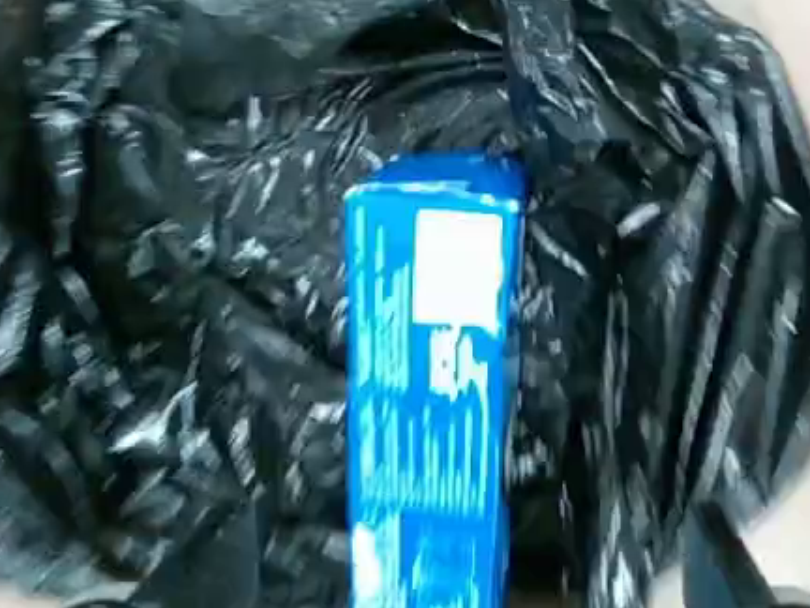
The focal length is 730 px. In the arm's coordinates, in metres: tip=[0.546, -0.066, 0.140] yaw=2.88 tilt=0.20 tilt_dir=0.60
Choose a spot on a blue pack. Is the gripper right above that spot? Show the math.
Blue pack: pixel (439, 400)
Going straight down, the gripper lands at: (540, 317)
Gap right in the image ≈ -0.028 m
Gap up in the image ≈ -0.015 m
Image right, in the arm's axes = (cos(yaw), sin(yaw)) = (cos(2.88), sin(2.88)) = (-0.966, 0.259)
Image up, in the arm's axes = (-sin(yaw), cos(yaw)) = (-0.259, -0.966)
Move = gap right × image right + gap up × image up = -0.028 × (-0.966, 0.259) + (-0.015) × (-0.259, -0.966) = (0.031, 0.007) m
Target = tip + move = (0.546, -0.066) + (0.031, 0.007) = (0.577, -0.059) m
Distance to move = √(0.031² + 0.007²) = 0.032 m
Lined up (within 0.02 m)? 0.032 ≥ 0.02, so no
